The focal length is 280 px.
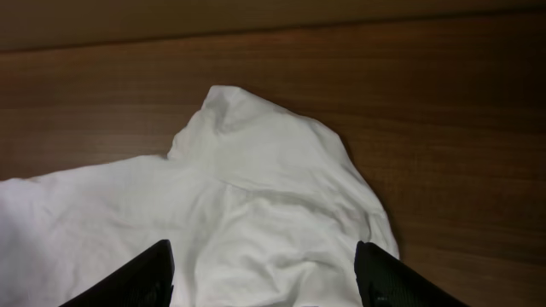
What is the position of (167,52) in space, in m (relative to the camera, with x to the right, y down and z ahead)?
(-0.140, -0.137, 0.375)

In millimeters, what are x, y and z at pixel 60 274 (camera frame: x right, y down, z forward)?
(-255, 148, 334)

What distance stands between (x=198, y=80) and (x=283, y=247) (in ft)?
0.749

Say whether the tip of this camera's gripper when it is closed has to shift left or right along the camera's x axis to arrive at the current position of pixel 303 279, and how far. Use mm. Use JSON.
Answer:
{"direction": "right", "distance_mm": 32}

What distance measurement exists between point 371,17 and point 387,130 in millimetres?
133

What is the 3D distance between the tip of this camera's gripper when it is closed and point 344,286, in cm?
19.1

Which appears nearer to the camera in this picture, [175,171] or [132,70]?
[175,171]

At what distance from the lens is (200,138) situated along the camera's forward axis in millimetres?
309

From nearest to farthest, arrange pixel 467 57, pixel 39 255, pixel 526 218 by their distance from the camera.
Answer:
pixel 526 218, pixel 467 57, pixel 39 255

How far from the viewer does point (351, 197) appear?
27.4 cm

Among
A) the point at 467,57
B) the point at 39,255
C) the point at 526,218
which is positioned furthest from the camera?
the point at 39,255

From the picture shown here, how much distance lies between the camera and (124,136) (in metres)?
0.360

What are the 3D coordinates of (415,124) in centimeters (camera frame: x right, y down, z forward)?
(14.9, -2.9, 28.3)

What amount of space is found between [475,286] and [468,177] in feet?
0.315

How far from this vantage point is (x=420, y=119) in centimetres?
28.3

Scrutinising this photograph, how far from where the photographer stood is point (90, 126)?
1.233 feet

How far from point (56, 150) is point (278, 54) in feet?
1.087

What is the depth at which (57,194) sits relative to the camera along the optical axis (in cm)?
36.2

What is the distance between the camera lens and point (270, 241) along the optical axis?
0.931ft

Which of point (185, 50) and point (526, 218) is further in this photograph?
point (185, 50)

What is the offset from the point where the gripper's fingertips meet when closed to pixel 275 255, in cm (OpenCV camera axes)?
(0.5, 6.9, 18.5)

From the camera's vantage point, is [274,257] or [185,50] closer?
[274,257]

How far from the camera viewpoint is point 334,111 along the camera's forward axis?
0.305 metres

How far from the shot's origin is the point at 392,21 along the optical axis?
12.33 inches

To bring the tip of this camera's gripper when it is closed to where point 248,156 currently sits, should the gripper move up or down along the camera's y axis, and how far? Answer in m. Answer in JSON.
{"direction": "up", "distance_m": 0.031}

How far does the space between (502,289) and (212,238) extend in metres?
0.271

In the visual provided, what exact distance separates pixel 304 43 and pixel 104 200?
1.028ft
